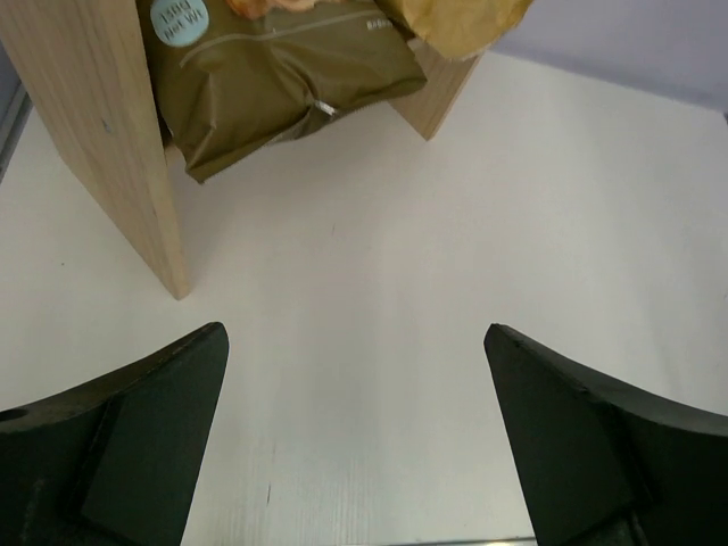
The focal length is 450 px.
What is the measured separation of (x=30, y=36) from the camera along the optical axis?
0.847 ft

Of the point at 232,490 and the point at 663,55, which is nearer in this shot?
the point at 232,490

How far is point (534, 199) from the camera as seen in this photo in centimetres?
61.8

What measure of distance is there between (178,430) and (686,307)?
2.326 ft

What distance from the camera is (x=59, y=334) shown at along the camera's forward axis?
0.387m

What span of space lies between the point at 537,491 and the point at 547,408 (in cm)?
2.3

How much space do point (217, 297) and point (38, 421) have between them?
383 mm

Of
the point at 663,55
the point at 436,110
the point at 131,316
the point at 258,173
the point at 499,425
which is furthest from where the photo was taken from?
the point at 663,55

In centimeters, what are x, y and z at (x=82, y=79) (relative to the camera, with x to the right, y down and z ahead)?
(-14.8, -10.4, 22.9)

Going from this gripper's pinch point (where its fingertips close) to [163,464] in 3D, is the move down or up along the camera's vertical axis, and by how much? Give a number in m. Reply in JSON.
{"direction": "down", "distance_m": 0.024}

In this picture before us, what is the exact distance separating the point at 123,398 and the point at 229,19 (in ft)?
0.641

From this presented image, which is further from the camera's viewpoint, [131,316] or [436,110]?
[436,110]

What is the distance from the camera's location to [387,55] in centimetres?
27.9

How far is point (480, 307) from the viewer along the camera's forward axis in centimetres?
52.0

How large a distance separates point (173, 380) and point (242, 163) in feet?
1.458

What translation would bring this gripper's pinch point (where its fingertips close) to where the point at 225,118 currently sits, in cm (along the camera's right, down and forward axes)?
(-6.4, -9.4, 5.8)

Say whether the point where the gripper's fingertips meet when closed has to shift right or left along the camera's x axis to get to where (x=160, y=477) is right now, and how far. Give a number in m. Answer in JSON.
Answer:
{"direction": "left", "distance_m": 0.044}

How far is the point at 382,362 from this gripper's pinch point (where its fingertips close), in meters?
0.319

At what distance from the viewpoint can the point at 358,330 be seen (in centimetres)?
46.7

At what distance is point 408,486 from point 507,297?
0.248 m

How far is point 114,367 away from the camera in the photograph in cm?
38.9

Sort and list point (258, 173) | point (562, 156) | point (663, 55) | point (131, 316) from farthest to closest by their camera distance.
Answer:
point (663, 55)
point (562, 156)
point (258, 173)
point (131, 316)

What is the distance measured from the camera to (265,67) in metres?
0.228

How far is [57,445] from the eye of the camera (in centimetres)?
6.6

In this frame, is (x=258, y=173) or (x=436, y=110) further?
(x=436, y=110)

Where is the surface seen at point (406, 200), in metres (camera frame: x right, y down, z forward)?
(0.051, -0.095, 0.553)

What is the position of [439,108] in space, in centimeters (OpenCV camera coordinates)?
(9.4, -21.5, 56.4)
